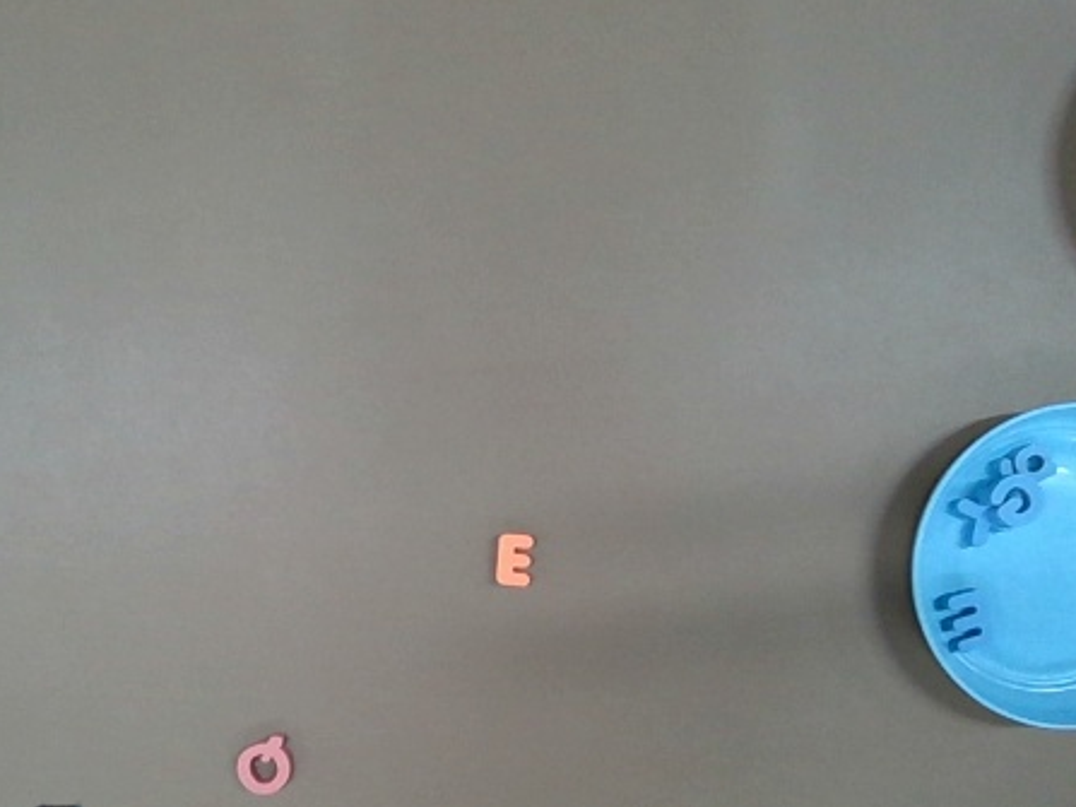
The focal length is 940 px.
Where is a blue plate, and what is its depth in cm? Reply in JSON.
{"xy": [1050, 526], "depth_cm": 57.4}
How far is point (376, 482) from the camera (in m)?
0.57
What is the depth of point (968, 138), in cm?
56.6
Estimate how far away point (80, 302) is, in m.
0.57
